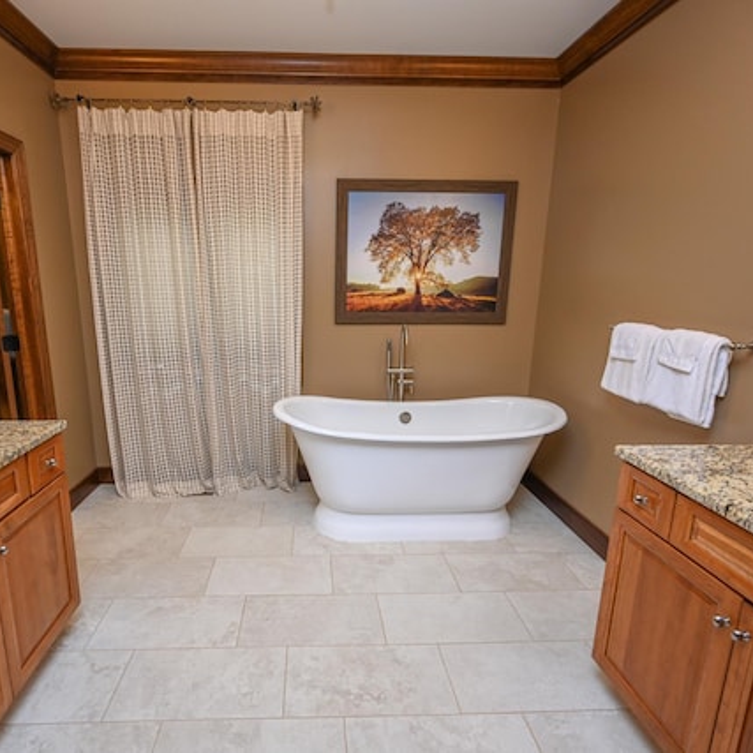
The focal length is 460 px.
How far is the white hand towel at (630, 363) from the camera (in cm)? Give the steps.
Opposite edges: (639, 323), (622, 398)
Real size ≈ 34.0 cm
Apparent size = √((639 − 622)² + (398 − 323)²) = 77 px
Distance from the camera = focal length × real size ÷ apparent size = 460 × 34.0 ÷ 77 = 203.1 cm
